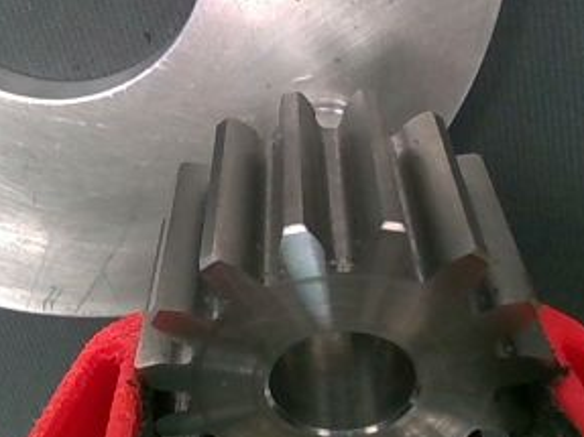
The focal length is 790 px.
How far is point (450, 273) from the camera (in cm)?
7.2
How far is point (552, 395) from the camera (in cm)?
7.7
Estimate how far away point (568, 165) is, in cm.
13.1
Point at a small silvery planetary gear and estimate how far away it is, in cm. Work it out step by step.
Pixel: (340, 328)
Edge pixels: (138, 363), (512, 243)
Size in pixels = √((512 − 138)² + (363 − 243)²) = 393 px
Actual size ≈ 3.9 cm
Distance from the camera = focal length × actual size / size in pixels = 790 × 3.9 / 393 = 7.8 cm
